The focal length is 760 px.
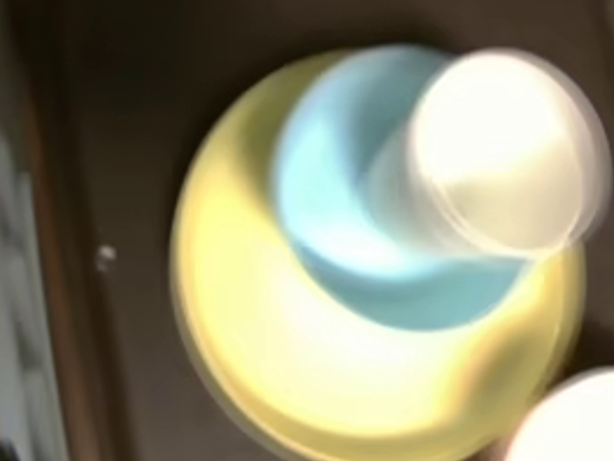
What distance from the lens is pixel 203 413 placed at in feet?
1.052

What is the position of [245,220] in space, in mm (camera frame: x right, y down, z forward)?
(-27, -5, 336)

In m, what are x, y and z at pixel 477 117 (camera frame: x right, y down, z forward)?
(0.066, -0.043, 0.287)

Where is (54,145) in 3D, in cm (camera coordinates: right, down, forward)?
(-10.7, -3.6, 32.4)

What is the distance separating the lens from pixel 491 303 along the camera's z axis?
0.324 metres

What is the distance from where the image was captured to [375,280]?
1.118 ft

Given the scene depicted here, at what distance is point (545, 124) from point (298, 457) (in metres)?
0.172

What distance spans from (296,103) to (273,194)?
0.141 feet

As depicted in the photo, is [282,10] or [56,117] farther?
[282,10]

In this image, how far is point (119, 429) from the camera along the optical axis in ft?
1.020

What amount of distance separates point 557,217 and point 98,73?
0.204 m

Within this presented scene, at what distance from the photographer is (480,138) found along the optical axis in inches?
11.37

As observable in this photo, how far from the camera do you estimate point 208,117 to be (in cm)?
34.4

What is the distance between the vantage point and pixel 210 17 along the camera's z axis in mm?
353

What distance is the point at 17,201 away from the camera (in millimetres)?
297

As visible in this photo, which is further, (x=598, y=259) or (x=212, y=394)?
(x=598, y=259)

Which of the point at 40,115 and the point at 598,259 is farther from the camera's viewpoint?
the point at 598,259

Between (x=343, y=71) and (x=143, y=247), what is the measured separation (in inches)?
4.65

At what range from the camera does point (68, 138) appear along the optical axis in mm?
327

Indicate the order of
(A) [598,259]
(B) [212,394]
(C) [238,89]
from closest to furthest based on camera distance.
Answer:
(B) [212,394] < (C) [238,89] < (A) [598,259]

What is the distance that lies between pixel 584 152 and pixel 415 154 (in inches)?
2.53

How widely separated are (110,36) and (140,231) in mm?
90

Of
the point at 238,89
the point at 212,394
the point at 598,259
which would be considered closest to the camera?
the point at 212,394
